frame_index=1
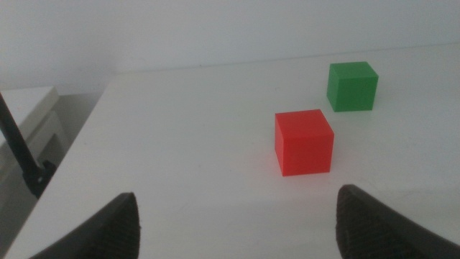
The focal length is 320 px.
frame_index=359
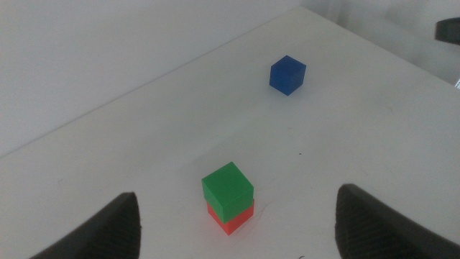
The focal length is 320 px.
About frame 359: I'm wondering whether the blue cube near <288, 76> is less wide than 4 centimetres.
No
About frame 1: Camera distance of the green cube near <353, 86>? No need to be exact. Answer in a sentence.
The photo places the green cube near <353, 86> at a depth of 43 centimetres.
